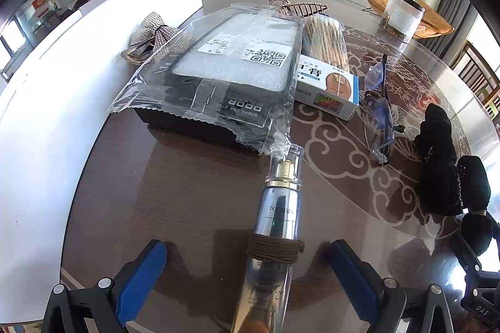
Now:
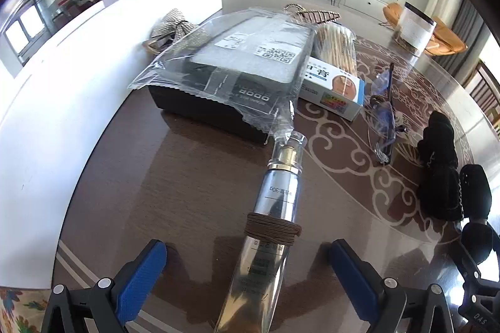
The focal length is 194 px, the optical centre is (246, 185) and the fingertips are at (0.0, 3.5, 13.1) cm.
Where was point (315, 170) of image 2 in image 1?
[313, 177]
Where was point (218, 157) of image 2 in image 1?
[211, 171]
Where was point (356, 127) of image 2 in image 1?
[351, 126]
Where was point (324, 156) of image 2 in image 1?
[322, 161]
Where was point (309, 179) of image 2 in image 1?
[307, 188]
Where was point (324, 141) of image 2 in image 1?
[321, 145]
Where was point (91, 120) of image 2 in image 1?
[77, 141]
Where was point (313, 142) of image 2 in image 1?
[309, 148]
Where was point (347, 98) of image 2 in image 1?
[342, 98]
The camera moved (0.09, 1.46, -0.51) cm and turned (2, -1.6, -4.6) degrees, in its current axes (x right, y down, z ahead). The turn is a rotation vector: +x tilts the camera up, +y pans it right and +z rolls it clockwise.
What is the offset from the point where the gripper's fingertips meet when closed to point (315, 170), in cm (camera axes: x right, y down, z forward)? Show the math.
In image 1: (313, 177)
Lens distortion: small
Without the rotation = (313, 177) rotated by (-2, 1.6, 4.6) degrees = (319, 189)
Disparity in y = 189 − 170 = 19 px
Pixels from centre = 189 − 185 = 4 px
Depth = (focal length × move down − pixels from centre × move ahead) ÷ disparity = (194 × 1.46 − 4 × (-0.51)) ÷ 19 = (283.24 − (-2.04)) ÷ 19 = 285.28 ÷ 19 = 15.0 cm
Right of the camera ≈ 5.6 cm
Down from the camera ≈ -1.2 cm
Offset = (right, down, depth) − fingertips = (5.6, -1.2, 15.0) − (0.0, 3.5, 13.1) = (5.6, -4.7, 1.9) cm
Between the fingers? no
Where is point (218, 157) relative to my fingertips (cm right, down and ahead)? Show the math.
In image 1: (211, 171)
Lens distortion: small
Without the rotation = (211, 171) rotated by (-2, 1.6, 4.6) degrees = (218, 175)
Disparity in y = 175 − 157 = 18 px
Pixels from centre = 175 − 185 = -10 px
Depth = (focal length × move down − pixels from centre × move ahead) ÷ disparity = (194 × 1.46 − (-10) × (-0.51)) ÷ 18 = (283.24 − 5.1) ÷ 18 = 278.14 ÷ 18 = 15.5 cm
Right of the camera = (x − centre x) × depth ÷ focal length = (218 − 246) × 15.5 ÷ 194 = -2.2 cm
Down from the camera = (y − centre y) × depth ÷ focal length = (157 − 185) × 15.5 ÷ 194 = -2.2 cm
Offset = (right, down, depth) − fingertips = (-2.2, -2.2, 15.5) − (0.0, 3.5, 13.1) = (-2.2, -5.7, 2.4) cm
Between the fingers? no
